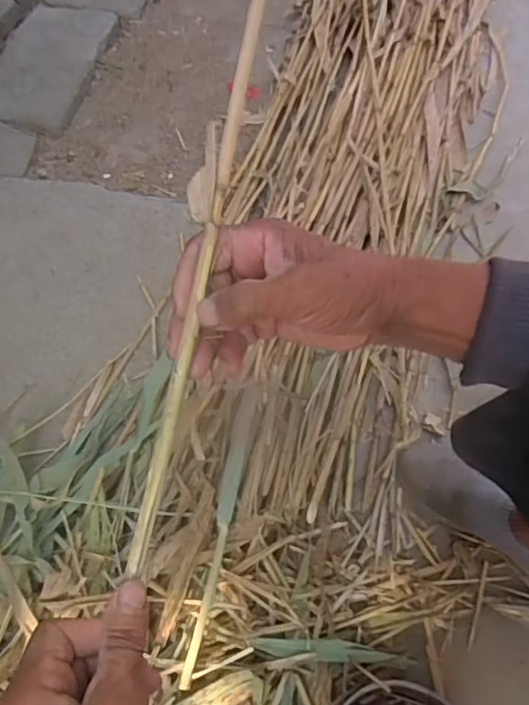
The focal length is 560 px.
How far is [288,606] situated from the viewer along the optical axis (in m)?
0.706

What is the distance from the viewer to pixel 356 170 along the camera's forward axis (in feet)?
3.534

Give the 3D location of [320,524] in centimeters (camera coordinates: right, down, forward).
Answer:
(7.3, 23.5, 78.1)

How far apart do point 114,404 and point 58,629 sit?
0.635 metres

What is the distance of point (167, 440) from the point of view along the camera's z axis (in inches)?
12.22

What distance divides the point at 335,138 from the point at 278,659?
0.893 meters

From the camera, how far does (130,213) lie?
110.2 cm

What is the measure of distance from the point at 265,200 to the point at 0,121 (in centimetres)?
63.0

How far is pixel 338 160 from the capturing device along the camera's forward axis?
1080mm

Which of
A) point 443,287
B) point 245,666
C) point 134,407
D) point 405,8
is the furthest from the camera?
point 405,8

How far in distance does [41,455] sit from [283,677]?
46.2cm

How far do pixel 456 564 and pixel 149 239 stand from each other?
0.751 meters

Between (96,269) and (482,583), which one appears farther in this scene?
(96,269)

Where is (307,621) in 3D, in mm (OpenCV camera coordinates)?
(50, 332, 701)

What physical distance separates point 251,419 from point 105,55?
3.756 ft

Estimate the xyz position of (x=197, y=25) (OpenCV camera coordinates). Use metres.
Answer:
(-0.188, -0.886, 1.535)

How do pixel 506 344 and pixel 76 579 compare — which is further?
pixel 76 579

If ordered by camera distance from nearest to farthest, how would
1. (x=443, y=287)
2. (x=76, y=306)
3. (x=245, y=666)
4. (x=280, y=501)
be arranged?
1. (x=443, y=287)
2. (x=245, y=666)
3. (x=280, y=501)
4. (x=76, y=306)

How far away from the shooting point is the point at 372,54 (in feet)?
4.127

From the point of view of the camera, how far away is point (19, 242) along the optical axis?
1047 millimetres

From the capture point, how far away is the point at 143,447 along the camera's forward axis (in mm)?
801

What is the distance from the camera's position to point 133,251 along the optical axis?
1061mm

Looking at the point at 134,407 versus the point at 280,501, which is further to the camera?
the point at 134,407
